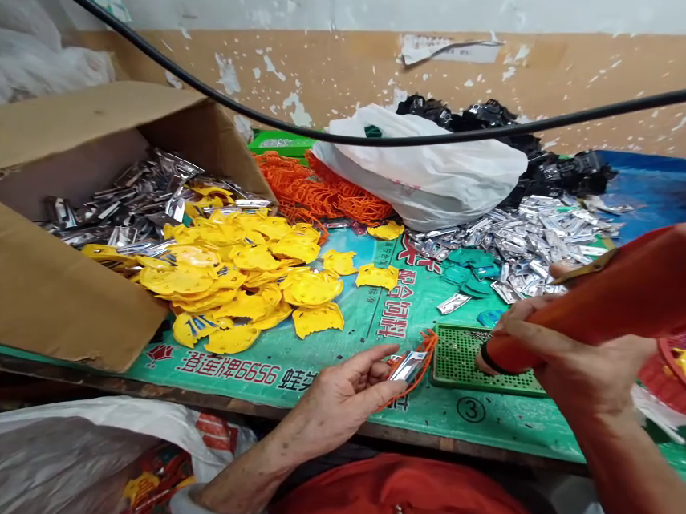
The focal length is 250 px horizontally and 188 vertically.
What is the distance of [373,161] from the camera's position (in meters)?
0.416

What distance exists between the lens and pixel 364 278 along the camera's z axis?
41.4cm

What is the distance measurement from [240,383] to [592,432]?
1.100 feet

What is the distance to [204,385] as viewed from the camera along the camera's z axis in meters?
0.308

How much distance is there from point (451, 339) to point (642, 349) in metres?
0.193

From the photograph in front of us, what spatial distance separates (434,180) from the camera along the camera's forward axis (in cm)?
38.4

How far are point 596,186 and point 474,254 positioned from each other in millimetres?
433

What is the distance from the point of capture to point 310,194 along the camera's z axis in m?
0.500

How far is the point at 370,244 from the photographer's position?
0.490 metres

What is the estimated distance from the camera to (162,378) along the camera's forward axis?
1.066ft

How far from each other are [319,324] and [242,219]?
285 mm

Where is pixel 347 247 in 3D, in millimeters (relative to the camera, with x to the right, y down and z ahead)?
(11, -23, 491)

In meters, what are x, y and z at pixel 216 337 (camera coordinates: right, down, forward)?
(-0.166, 0.145, 0.357)

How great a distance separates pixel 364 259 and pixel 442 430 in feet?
1.082

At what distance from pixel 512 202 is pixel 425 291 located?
14.16 inches

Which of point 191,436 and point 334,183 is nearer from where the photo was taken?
point 191,436

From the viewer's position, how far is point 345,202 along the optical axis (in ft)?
1.582

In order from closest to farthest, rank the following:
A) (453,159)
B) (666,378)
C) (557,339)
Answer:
(557,339), (666,378), (453,159)

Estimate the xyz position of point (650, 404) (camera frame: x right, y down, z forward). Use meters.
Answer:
(0.314, 0.200, 0.201)

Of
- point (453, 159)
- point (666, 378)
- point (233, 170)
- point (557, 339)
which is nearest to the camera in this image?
point (557, 339)

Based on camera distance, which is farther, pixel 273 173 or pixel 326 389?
pixel 273 173

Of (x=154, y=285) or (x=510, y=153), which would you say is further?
(x=510, y=153)

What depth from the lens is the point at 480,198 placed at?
1.298 feet
